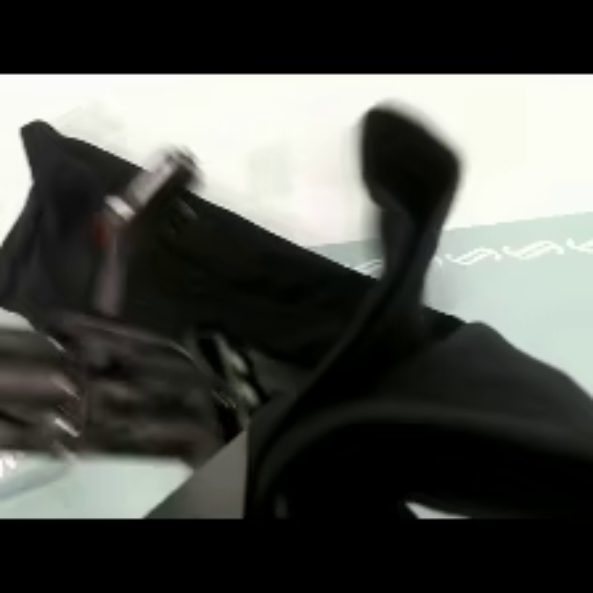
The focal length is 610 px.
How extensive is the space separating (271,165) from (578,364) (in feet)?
0.822

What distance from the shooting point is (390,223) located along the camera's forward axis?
41.5cm

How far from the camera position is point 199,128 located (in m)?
0.485

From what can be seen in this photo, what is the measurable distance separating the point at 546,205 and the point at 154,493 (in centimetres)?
37.2

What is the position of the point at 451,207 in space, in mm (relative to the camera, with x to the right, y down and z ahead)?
(127, -80, 396)

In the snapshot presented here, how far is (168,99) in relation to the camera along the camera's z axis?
1.630ft

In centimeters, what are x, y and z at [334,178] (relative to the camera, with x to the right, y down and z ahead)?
(5.6, -10.8, 43.6)

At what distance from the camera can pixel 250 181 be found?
1.530 ft

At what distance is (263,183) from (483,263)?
17.2 centimetres

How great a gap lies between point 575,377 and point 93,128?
420 millimetres

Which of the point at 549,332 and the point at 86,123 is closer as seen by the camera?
the point at 549,332

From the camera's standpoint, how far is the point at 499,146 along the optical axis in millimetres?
382

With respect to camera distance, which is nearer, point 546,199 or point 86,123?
point 546,199

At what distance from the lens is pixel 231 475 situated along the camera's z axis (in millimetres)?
156

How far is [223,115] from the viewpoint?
0.476 m

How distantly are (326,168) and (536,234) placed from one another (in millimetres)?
149

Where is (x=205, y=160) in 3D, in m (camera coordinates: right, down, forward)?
(-0.042, -0.135, 0.482)

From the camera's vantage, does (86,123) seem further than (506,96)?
Yes

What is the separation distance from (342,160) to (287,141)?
47mm

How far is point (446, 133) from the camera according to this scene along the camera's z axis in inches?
15.66

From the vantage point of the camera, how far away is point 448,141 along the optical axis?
15.62 inches
